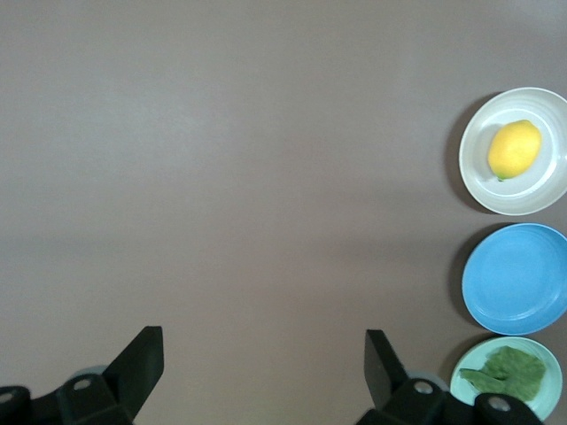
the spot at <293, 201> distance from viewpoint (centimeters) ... 56.6
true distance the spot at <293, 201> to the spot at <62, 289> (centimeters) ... 42.7
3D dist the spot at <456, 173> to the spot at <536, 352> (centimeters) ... 35.6
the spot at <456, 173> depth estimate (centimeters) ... 56.2
